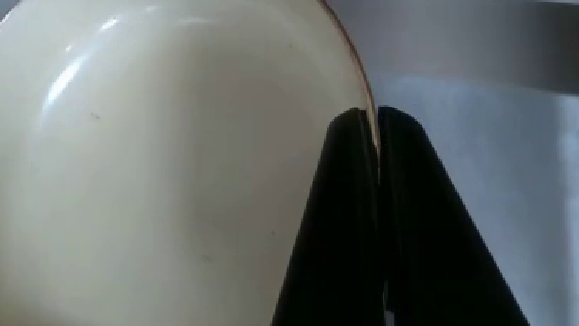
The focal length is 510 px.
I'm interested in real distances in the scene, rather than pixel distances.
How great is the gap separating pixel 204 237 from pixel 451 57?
0.472 metres

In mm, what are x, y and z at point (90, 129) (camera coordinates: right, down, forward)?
(-62, -11, 167)

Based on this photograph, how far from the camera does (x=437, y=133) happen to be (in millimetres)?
678

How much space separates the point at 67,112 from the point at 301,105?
0.078 meters

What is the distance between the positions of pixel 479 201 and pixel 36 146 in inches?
23.67

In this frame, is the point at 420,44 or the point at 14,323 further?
the point at 420,44

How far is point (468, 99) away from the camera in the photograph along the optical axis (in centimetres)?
66.8

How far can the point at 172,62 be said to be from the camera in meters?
0.160

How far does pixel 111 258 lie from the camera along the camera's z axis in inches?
6.45

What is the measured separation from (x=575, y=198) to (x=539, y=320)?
166 mm

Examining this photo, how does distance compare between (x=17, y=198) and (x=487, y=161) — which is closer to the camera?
(x=17, y=198)

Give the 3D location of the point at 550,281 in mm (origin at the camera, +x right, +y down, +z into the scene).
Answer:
(338, 154, 637)

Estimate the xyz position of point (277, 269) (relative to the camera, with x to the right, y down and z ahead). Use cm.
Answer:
(-0.3, 3.0, 14.8)

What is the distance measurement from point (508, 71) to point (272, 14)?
46.9 centimetres

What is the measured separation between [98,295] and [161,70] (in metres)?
0.072

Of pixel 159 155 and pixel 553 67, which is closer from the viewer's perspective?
pixel 159 155

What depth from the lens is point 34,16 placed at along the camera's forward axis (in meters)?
0.155

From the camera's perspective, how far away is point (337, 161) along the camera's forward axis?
0.100 metres

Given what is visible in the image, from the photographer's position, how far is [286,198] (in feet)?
0.485

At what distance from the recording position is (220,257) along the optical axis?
0.156 m

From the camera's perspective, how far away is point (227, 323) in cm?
15.4
